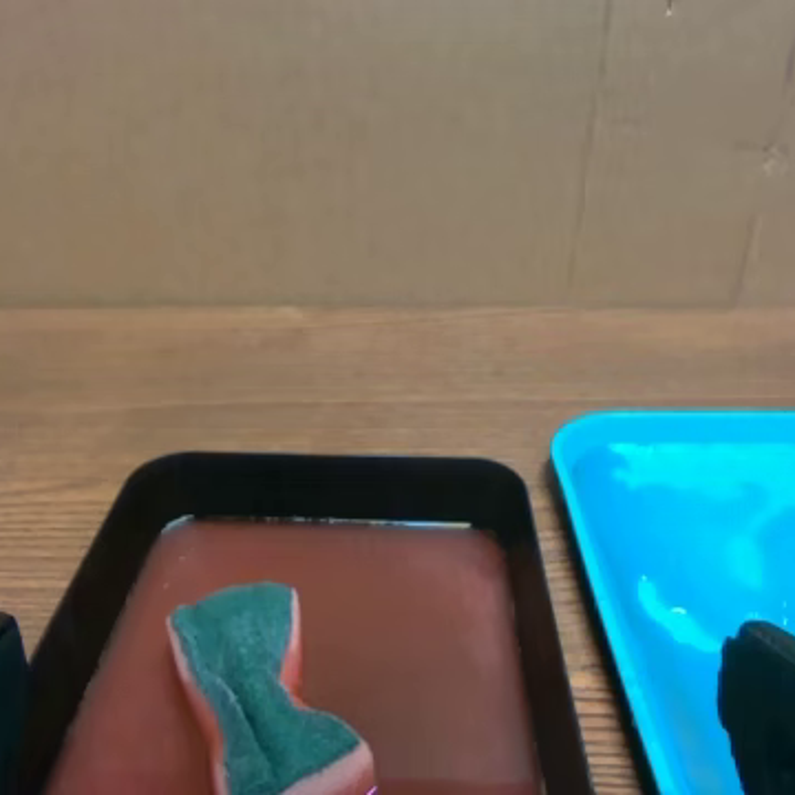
(1) left or right for the green sponge @ column 288, row 751
Solution: Left
(2) how much further forward from the jaw tips to the green sponge @ column 288, row 751
Answer in cm. No need to be exact. Spell it out.
Solution: Nine centimetres
(3) Which vertical way does the arm shift, in its camera's picture, to aim straight at the green sponge @ column 288, row 751?
Solution: Down
